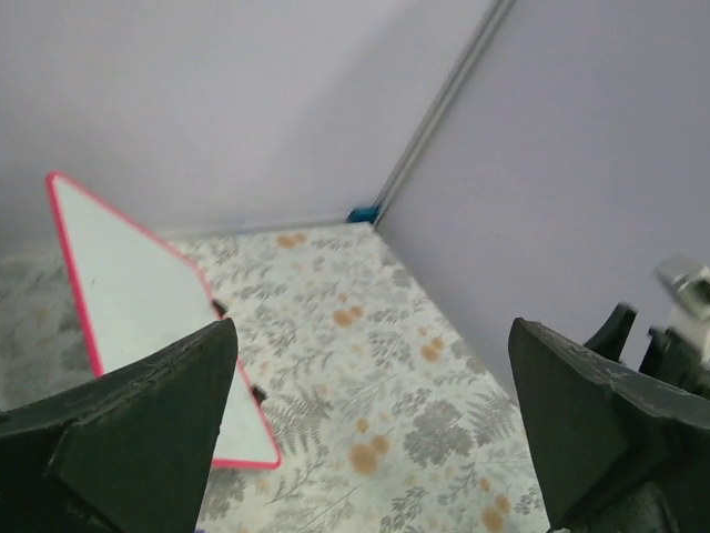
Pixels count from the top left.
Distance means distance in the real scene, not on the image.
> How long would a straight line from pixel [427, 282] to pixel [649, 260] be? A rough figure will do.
About 468 mm apart.
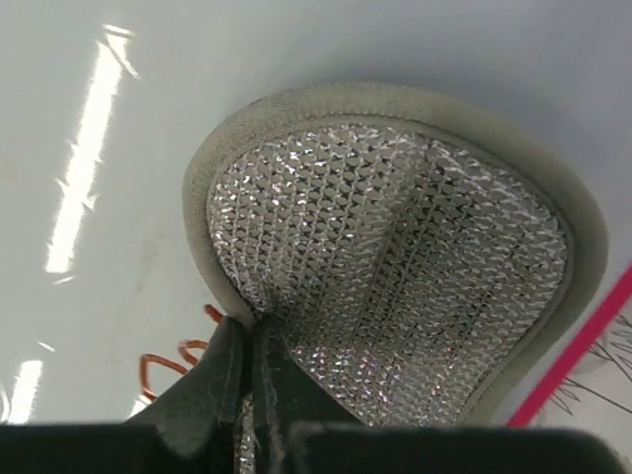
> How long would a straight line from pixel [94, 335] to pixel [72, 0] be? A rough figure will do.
About 87 mm apart.
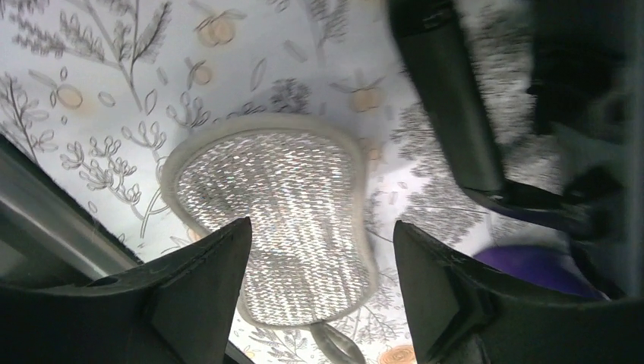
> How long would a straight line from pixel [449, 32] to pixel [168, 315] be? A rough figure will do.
About 122 mm apart.
